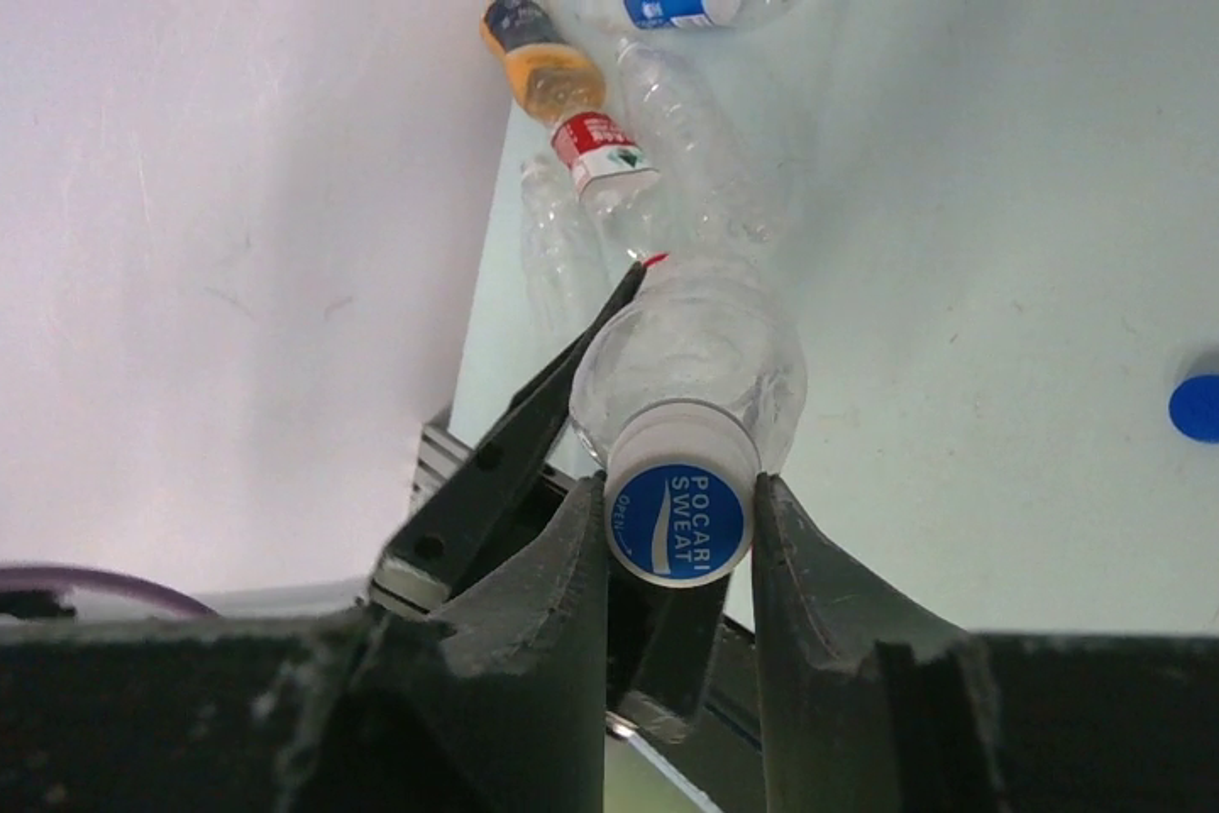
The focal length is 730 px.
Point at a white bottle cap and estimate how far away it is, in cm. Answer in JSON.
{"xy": [684, 466], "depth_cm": 12.8}
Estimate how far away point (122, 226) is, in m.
0.58
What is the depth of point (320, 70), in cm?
64.6
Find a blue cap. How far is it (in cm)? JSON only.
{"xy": [1213, 402], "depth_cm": 31.1}
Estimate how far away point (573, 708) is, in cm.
8.0
